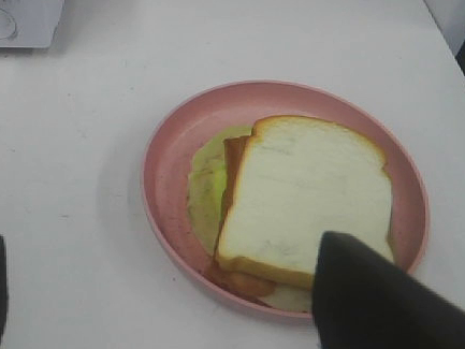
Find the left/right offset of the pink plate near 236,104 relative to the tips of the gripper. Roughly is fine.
Close to 7 cm to the right.

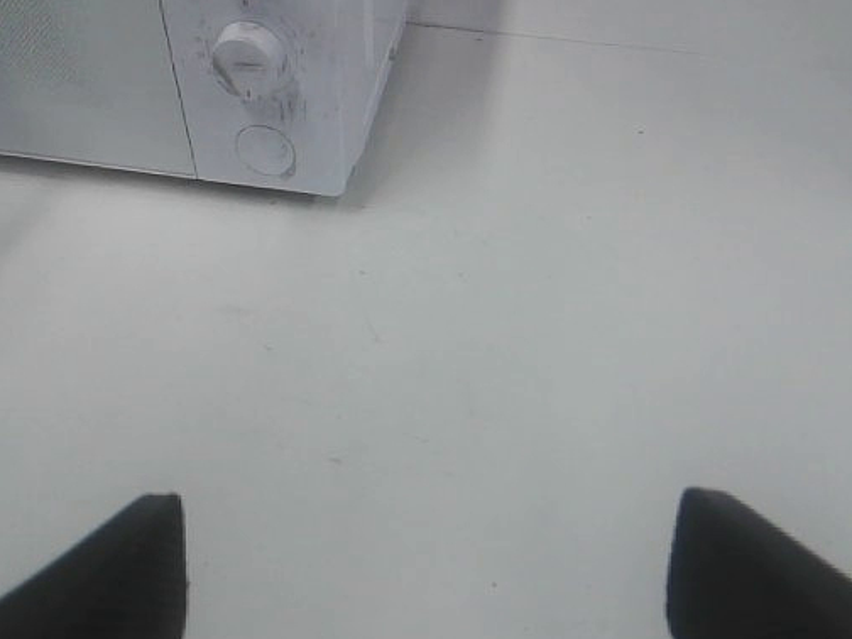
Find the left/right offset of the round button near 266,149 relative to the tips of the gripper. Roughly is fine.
Close to 9 cm to the left.

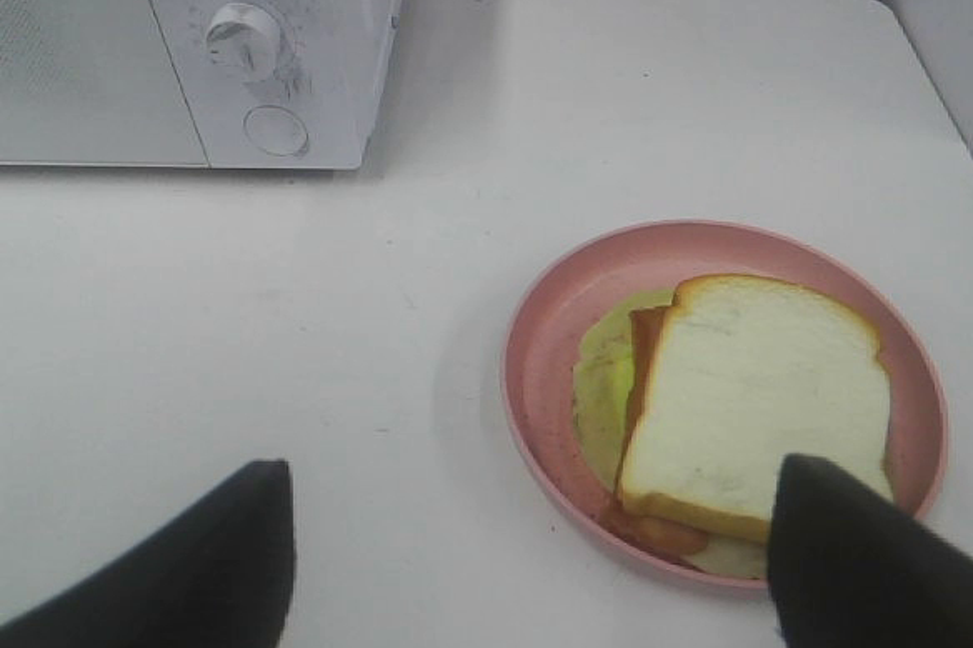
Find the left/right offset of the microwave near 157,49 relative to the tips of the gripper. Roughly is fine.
Close to 19 cm to the left.

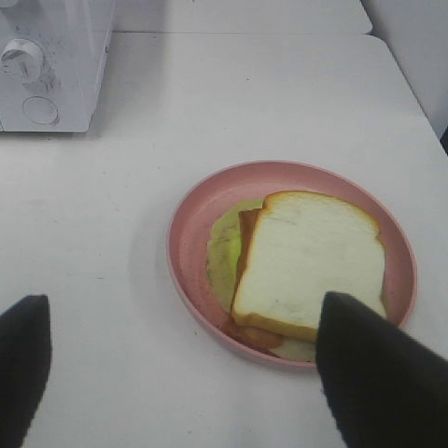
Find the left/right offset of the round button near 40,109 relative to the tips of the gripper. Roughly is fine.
Close to 14 cm to the left.

